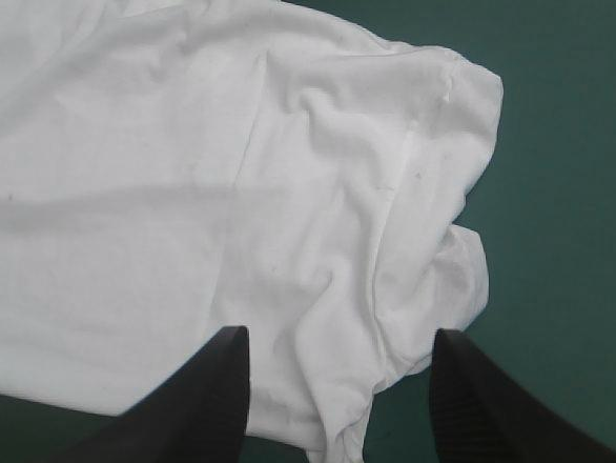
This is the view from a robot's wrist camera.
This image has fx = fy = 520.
Which border of the frame, right or left, lies furthest from the bare teal-green desk cover located at <570, 207>?

Left.

In photo terms, if a rope tied to the bare teal-green desk cover located at <570, 207> is pulled rightwards, does the bare teal-green desk cover located at <570, 207> move away from the centre or toward the centre?

Away from the centre.

